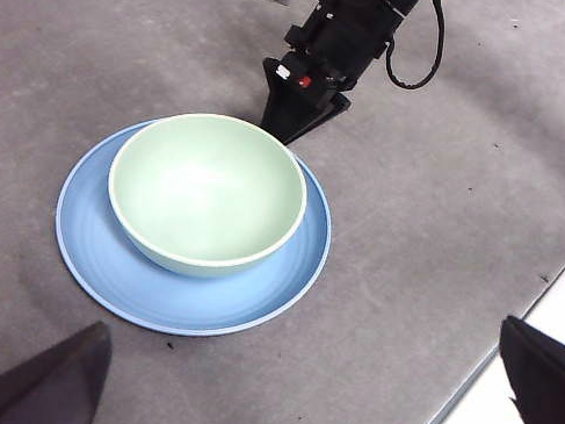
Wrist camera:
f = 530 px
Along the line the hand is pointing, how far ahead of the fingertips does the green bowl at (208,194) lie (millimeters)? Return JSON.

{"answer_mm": 303}

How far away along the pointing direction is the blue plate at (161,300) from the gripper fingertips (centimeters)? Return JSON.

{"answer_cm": 21.8}

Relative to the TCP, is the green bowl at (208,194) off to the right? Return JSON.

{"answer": false}

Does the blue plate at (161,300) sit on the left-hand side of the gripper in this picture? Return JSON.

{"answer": true}

